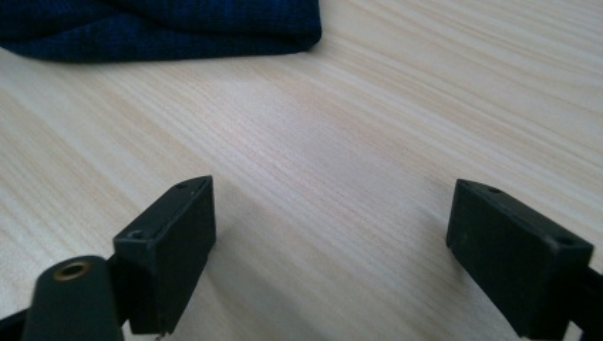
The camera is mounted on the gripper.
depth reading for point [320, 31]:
14 cm
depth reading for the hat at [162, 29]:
14 cm
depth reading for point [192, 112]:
13 cm
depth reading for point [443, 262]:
10 cm
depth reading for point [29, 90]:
14 cm
